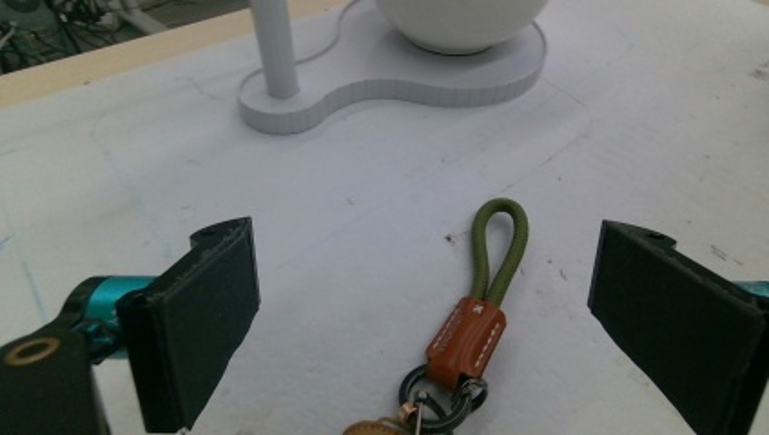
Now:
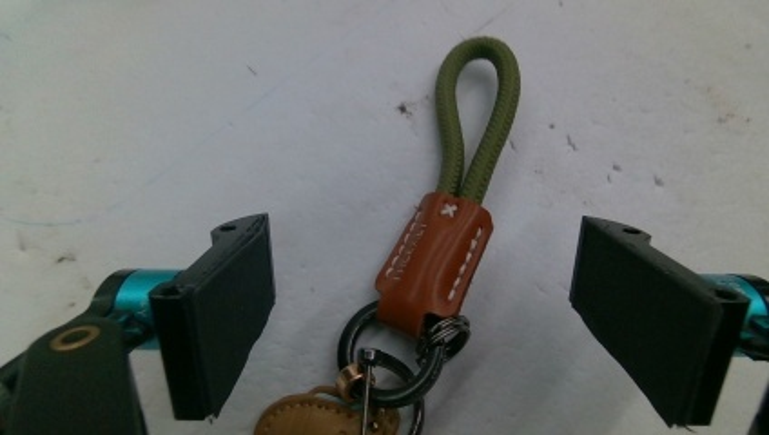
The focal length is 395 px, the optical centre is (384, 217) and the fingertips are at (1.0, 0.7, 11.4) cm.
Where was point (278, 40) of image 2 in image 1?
[368, 183]
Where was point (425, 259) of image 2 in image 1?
[461, 338]
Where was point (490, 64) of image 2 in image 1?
[509, 216]
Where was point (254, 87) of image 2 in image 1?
[350, 212]
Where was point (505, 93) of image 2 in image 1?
[519, 234]
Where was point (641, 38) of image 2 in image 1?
[614, 208]
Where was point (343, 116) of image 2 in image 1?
[408, 239]
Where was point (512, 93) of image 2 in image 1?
[523, 234]
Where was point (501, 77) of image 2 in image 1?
[516, 224]
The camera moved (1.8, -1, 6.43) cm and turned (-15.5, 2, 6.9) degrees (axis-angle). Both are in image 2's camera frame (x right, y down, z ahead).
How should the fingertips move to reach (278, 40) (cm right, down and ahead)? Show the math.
Same point in image 1: (368, 183)
Lens distortion: small
Corrected for the turn = (368, 183) rotated by (15.5, -2, -6.9) degrees = (342, 73)
Parallax in x = 342 - 278 = 64 px
Pixels from centre = 342 - 384 = -42 px
Depth = (focal length * move right - pixels from centre * move ahead) / parallax = (395 * 1.8 - (-42) * 6.43) / 64 = (711 - (-270.06)) / 64 = 981.06 / 64 = 15.3 cm
Right of the camera = (x - centre x) * depth / focal length = (278 - 384) * 15.3 / 395 = -4.1 cm
Down from the camera = (y - centre y) * depth / focal length = (40 - 217) * 15.3 / 395 = -6.9 cm
From the fingertips = (right, down, depth) - fingertips = (-4.1, -6.9, 15.3) - (1.0, 0.7, 11.4) = (-5.1, -7.6, 3.9) cm
Would the fingertips close on that exact spot? no
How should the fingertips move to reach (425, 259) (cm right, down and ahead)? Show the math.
Same point in image 1: (461, 338)
Lens distortion: small
Corrected for the turn = (461, 338) rotated by (15.5, -2, -6.9) degrees = (451, 219)
Parallax in y = 219 - 259 = -40 px
Pixels from centre = 219 - 217 = 2 px
Depth = (focal length * move down - pixels from centre * move ahead) / parallax = (395 * (-1) - 2 * 6.43) / (-40) = (-395 - 12.86) / (-40) = -407.86 / (-40) = 10.2 cm
Right of the camera = (x - centre x) * depth / focal length = (425 - 384) * 10.2 / 395 = 1.1 cm
Down from the camera = (y - centre y) * depth / focal length = (259 - 217) * 10.2 / 395 = 1.1 cm
From the fingertips = (right, down, depth) - fingertips = (1.1, 1.1, 10.2) - (1.0, 0.7, 11.4) = (0.1, 0.4, -1.2) cm
Would the fingertips close on that exact spot? yes
